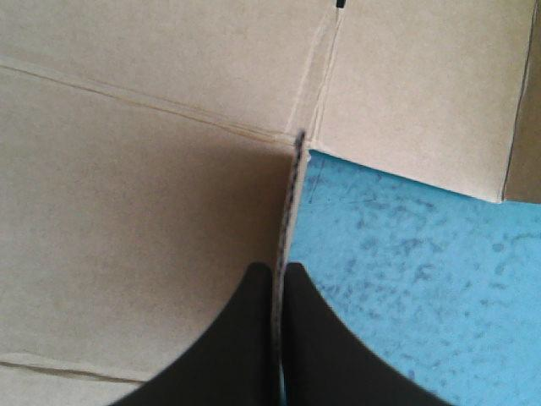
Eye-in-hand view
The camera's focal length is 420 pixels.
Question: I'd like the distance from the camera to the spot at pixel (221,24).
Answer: around 17.0 cm

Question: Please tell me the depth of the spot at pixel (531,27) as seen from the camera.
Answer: around 21.6 cm

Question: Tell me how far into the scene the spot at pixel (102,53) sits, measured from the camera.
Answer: around 15.8 cm

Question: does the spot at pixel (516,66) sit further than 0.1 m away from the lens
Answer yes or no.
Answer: yes

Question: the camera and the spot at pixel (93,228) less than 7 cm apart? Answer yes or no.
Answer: no

